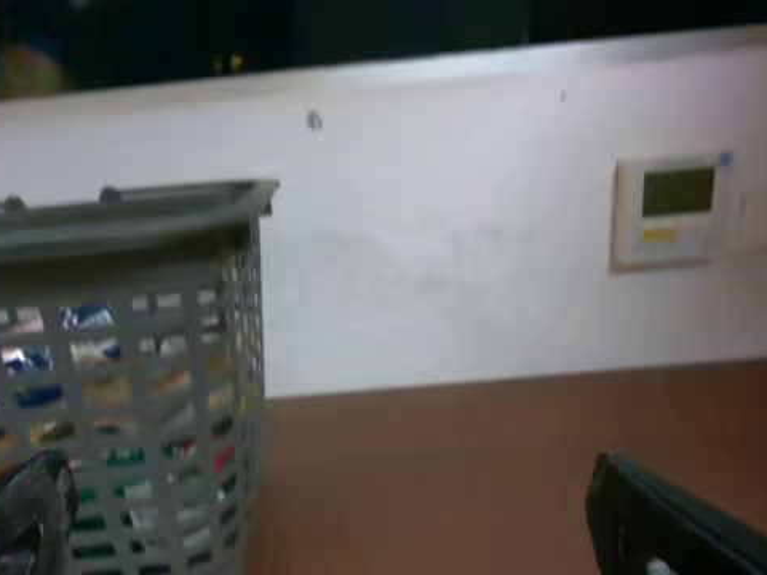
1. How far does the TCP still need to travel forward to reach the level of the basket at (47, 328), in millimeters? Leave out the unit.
158
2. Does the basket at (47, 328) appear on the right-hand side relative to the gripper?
No
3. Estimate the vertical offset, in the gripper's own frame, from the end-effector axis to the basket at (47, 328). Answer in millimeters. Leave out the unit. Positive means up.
-58
